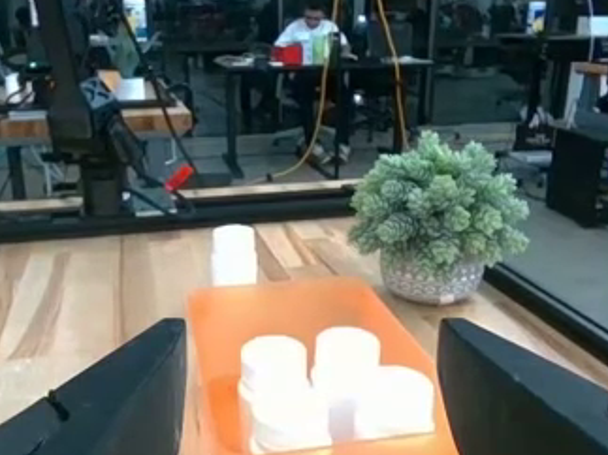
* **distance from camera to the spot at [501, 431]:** 86 mm
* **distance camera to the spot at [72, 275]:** 617 mm
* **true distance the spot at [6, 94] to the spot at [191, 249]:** 1181 mm
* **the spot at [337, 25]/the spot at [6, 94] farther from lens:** The spot at [337, 25]
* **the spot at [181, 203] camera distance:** 783 mm
